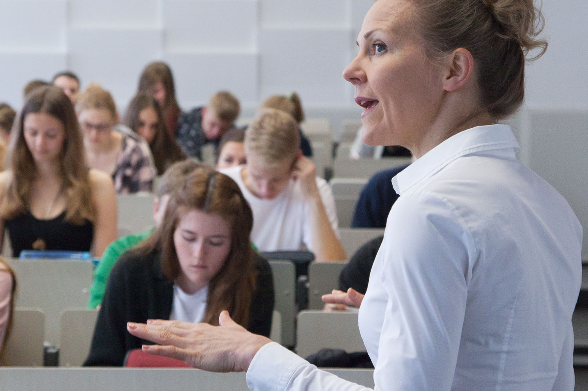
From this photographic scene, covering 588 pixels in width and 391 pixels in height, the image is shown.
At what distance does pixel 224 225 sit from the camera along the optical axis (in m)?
2.65

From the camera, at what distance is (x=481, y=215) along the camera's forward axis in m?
1.04

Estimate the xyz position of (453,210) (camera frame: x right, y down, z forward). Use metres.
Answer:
(0.17, 0.02, 1.03)

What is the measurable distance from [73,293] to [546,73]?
6.91m

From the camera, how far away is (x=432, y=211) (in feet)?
3.35

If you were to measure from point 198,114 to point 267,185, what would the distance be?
9.67ft

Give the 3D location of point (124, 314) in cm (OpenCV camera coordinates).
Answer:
(-46, 33, 261)

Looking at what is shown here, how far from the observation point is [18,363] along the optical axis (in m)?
2.79

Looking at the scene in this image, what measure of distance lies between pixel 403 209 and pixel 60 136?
2957 mm

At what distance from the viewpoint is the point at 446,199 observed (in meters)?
1.03

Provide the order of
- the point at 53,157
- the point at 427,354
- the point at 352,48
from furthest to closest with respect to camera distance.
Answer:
the point at 352,48 → the point at 53,157 → the point at 427,354

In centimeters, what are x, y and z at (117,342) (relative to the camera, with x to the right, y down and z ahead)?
(-48, 40, 258)

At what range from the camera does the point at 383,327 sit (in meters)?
1.04

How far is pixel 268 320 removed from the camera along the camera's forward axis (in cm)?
275

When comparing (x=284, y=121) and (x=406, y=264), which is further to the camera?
(x=284, y=121)

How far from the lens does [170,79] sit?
6.34 metres

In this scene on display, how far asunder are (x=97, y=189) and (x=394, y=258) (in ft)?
9.59

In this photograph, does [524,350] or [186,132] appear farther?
[186,132]

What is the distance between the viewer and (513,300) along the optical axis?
1.07 meters

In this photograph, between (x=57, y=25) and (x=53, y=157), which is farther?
(x=57, y=25)

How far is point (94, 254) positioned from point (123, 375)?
168 cm

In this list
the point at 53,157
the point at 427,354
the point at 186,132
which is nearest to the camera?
the point at 427,354

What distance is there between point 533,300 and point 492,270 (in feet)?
0.25
